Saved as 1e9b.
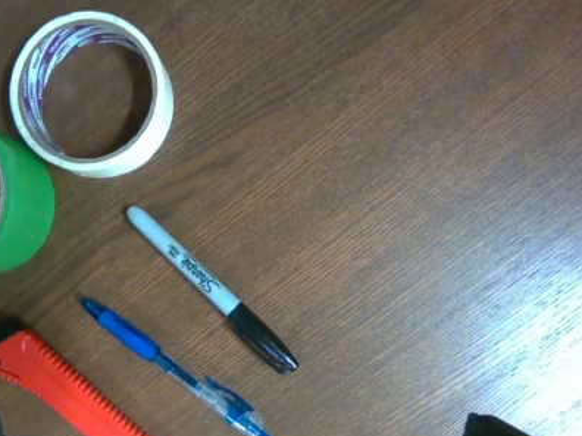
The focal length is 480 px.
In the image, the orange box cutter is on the left.
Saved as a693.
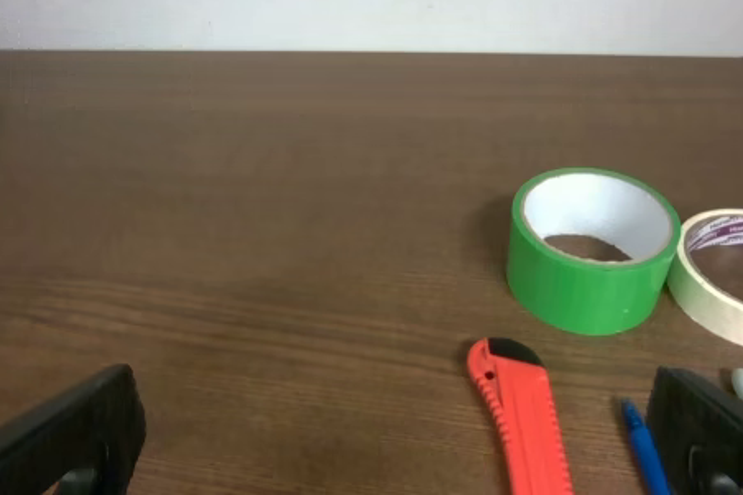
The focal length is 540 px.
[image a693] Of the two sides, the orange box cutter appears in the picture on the right.
